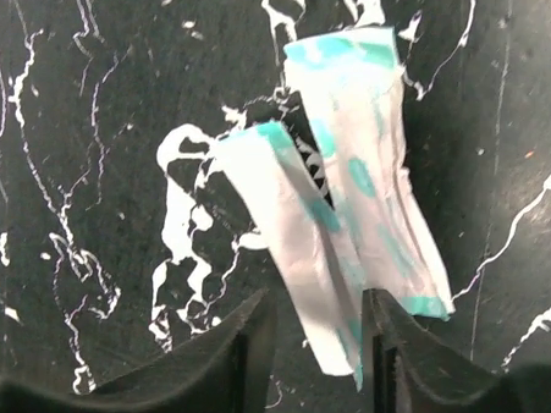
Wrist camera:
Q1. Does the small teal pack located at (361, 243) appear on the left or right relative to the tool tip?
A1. right

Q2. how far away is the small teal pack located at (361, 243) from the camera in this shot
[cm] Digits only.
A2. 13.8

